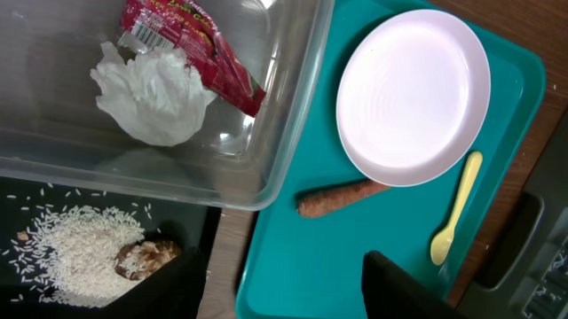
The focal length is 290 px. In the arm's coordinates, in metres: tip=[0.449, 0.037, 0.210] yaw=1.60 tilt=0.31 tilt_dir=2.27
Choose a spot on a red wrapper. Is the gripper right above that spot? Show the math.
Red wrapper: at (169, 23)
Where the gripper would land: (233, 140)
Offset right in the image ~ -0.051 m
Offset up in the image ~ 0.105 m
Image right, in the arm's axes = (cos(yaw), sin(yaw)) = (cos(1.60), sin(1.60)) = (-0.029, 1.000)
Image up, in the arm's axes = (-sin(yaw), cos(yaw)) = (-1.000, -0.029)
Move = offset right * image right + offset up * image up = -0.051 * (-0.029, 1.000) + 0.105 * (-1.000, -0.029) = (-0.104, -0.054) m
Target = tip + move = (0.449, 0.037) + (-0.104, -0.054) = (0.345, -0.017) m
Length of the move = sqrt((-0.104)**2 + (-0.054)**2) = 0.117 m
Lined up (within 0.02 m)? 0.117 >= 0.02, so no
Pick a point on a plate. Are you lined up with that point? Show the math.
Plate: at (413, 96)
Where the gripper would land: (233, 140)
Offset right in the image ~ 0.202 m
Offset up in the image ~ 0.043 m
Image right, in the arm's axes = (cos(yaw), sin(yaw)) = (cos(1.60), sin(1.60)) = (-0.029, 1.000)
Image up, in the arm's axes = (-sin(yaw), cos(yaw)) = (-1.000, -0.029)
Move = offset right * image right + offset up * image up = 0.202 * (-0.029, 1.000) + 0.043 * (-1.000, -0.029) = (-0.049, 0.201) m
Target = tip + move = (0.449, 0.037) + (-0.049, 0.201) = (0.400, 0.238) m
Length of the move = sqrt((-0.049)**2 + 0.201**2) = 0.207 m
Lined up (within 0.02 m)? 0.207 >= 0.02, so no
